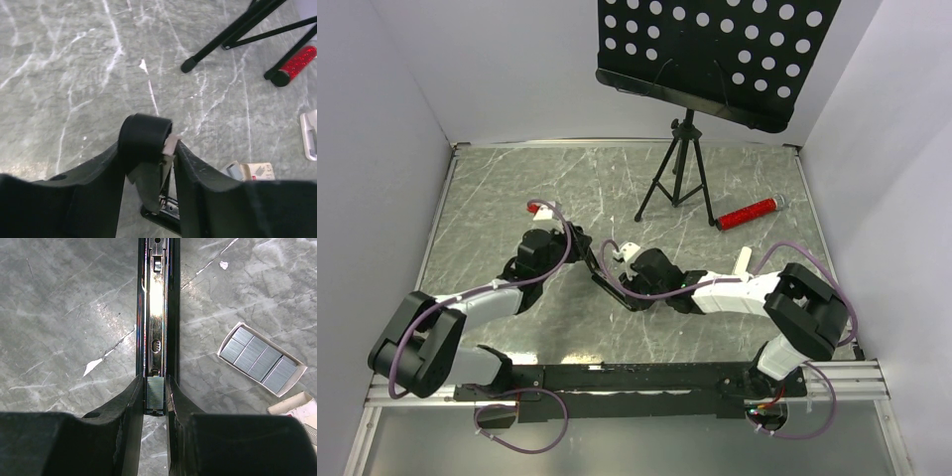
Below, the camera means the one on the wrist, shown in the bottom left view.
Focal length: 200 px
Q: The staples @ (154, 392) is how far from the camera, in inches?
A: approx. 5.3 inches
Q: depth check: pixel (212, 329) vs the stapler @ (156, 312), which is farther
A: pixel (212, 329)
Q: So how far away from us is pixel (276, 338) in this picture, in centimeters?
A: approx. 15.2 centimeters
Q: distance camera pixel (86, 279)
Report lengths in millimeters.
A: approx. 169 millimeters
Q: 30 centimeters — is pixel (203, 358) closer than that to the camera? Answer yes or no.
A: yes
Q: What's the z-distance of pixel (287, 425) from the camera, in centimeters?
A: approx. 3.3 centimeters
